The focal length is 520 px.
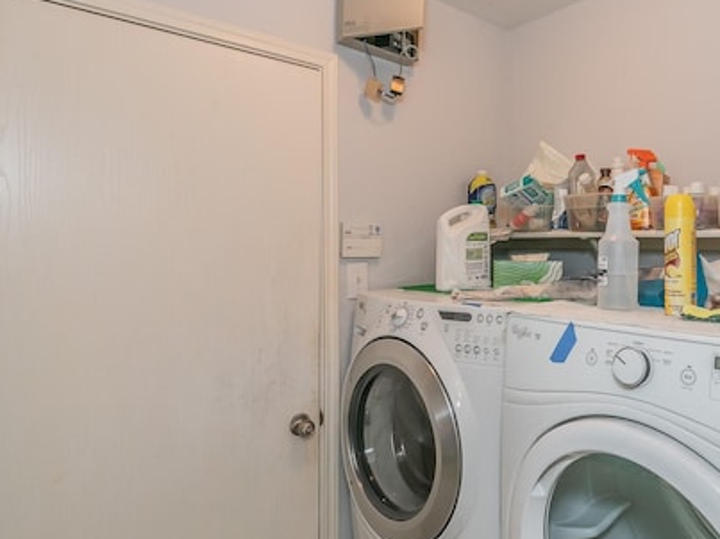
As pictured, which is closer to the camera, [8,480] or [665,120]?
[8,480]

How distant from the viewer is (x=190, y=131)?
147cm

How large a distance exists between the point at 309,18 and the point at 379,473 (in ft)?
4.72

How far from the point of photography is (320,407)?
67.5 inches

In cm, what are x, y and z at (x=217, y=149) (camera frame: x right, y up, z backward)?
(-39, 34, -151)

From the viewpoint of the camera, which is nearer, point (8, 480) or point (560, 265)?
point (8, 480)

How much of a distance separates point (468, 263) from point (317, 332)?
531 millimetres

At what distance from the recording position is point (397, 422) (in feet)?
5.47

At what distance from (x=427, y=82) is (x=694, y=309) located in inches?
51.6

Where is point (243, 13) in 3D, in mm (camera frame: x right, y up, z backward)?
(-328, 747, -1548)

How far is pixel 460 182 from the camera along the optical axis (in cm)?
206

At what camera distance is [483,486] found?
4.10ft

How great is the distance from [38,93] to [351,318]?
3.36 ft

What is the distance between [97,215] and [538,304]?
44.1 inches

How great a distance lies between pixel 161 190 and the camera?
1.44 metres

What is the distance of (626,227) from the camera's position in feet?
3.77

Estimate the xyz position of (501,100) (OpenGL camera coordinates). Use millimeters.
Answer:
(619, 737, -2173)

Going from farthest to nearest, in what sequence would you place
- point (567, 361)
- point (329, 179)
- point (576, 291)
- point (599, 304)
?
1. point (329, 179)
2. point (576, 291)
3. point (599, 304)
4. point (567, 361)

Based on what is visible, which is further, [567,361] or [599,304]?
[599,304]

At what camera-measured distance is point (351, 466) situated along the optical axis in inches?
64.0

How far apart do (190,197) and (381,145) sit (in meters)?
0.68

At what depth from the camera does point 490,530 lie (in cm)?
124

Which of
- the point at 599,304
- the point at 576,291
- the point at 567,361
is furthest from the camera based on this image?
the point at 576,291
